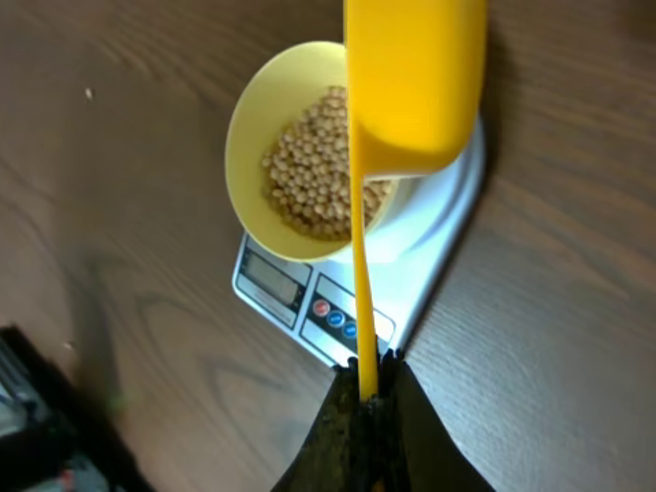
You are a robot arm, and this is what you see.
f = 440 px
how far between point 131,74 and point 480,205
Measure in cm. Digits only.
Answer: 39.1
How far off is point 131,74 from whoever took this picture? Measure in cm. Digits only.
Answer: 47.3
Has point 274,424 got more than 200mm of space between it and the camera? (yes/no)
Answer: Yes.
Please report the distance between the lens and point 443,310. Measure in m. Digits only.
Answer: 0.287
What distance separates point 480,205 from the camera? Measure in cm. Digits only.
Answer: 27.2
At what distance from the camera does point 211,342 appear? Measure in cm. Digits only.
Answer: 41.4
